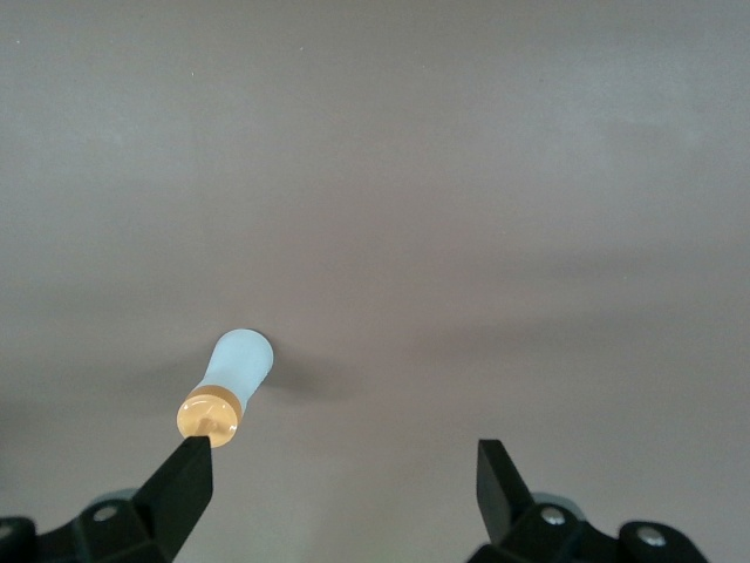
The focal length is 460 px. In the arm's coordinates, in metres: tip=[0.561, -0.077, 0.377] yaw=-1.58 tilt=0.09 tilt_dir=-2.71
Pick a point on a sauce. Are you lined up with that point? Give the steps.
Sauce: at (229, 380)
Going straight down, the gripper lands at: (352, 271)
Gap right in the picture ≈ -0.119 m
Gap up in the picture ≈ -0.083 m
Picture right, in the arm's axes = (cos(yaw), sin(yaw)) = (cos(-1.58), sin(-1.58)) = (-0.009, -1.000)
Picture up, in the arm's axes = (-sin(yaw), cos(yaw)) = (1.000, -0.009)
Move = gap right · picture right + gap up · picture up = -0.119 · (-0.009, -1.000) + (-0.083) · (1.000, -0.009) = (-0.082, 0.120) m
Goal = tip + move = (0.561, -0.077) + (-0.082, 0.120) = (0.479, 0.043) m
Length of the move = √((-0.082)² + 0.120²) = 0.145 m
Lined up (within 0.02 m)? 0.145 ≥ 0.02, so no
